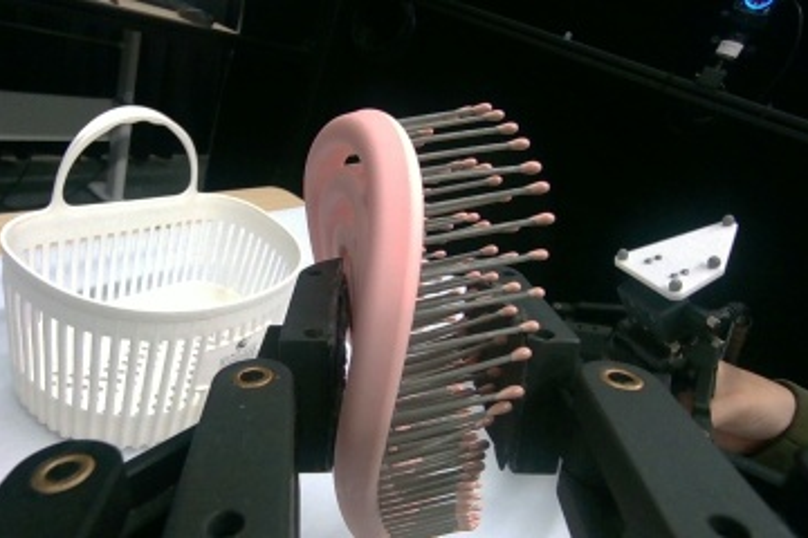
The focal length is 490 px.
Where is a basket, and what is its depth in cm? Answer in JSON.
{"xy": [151, 281], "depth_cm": 34.0}
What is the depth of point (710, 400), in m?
0.29
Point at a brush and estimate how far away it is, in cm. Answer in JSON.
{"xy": [400, 182], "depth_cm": 7.4}
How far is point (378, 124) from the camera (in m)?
0.08
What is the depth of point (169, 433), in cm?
27.0
